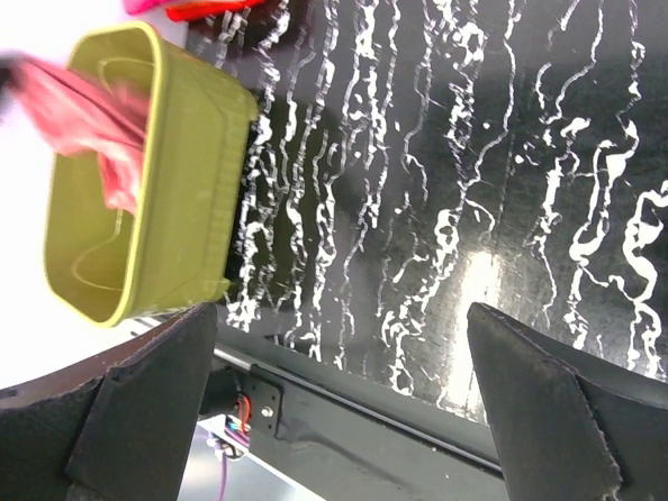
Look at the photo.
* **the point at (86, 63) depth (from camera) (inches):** 26.5
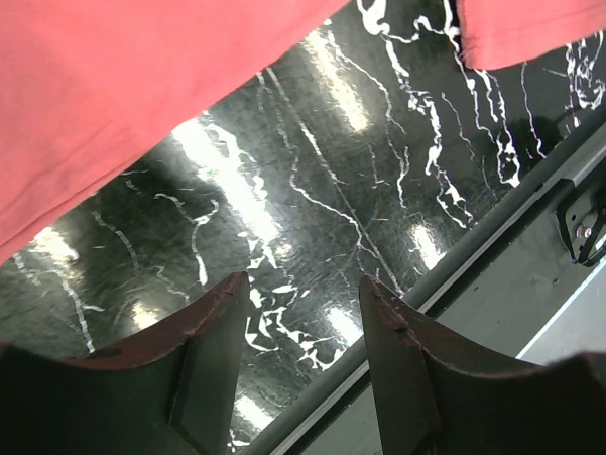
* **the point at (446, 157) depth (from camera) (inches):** 11.4
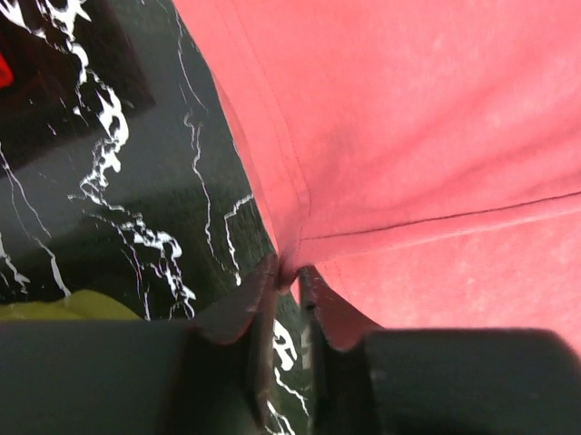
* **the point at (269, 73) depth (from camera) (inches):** 6.0
